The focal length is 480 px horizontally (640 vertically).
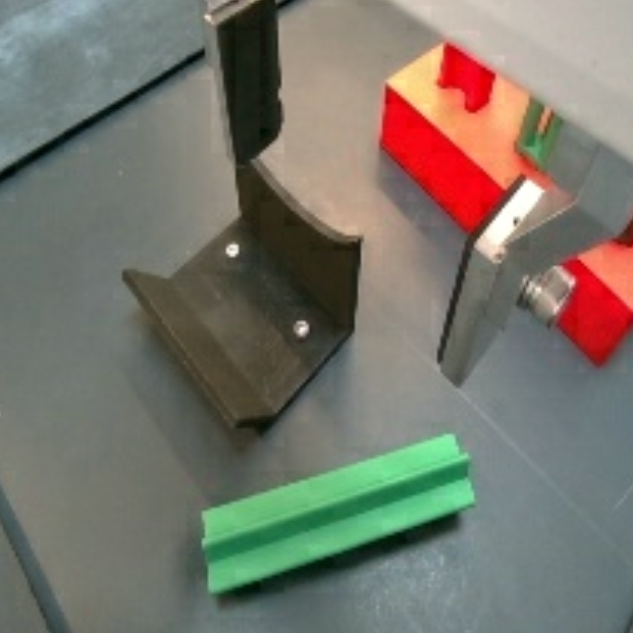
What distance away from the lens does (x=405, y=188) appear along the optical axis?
40.9 cm

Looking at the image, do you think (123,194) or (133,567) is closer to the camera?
(133,567)

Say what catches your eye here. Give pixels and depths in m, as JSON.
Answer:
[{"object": "fixture", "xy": [249, 316], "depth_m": 0.340}]

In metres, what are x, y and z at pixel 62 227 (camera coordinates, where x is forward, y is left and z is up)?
(0.388, 0.205, 0.054)

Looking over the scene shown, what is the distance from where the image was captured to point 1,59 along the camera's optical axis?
0.407 meters

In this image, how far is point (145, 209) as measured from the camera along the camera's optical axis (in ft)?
1.302

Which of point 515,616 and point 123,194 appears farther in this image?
point 123,194

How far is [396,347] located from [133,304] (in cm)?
19.4

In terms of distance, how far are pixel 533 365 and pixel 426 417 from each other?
0.279 feet

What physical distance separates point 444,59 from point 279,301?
19.8 centimetres

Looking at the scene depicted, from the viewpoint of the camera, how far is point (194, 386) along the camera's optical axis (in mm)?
324

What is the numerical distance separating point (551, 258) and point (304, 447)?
0.734ft

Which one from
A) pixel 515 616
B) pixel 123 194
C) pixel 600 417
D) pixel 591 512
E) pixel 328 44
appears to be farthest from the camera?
pixel 328 44

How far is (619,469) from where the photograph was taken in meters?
0.296

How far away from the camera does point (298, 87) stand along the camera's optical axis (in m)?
0.472

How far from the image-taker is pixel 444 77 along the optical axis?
38.5 cm

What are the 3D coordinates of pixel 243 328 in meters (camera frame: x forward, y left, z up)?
(0.336, 0.051, -0.006)

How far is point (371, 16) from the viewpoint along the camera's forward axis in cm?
53.2
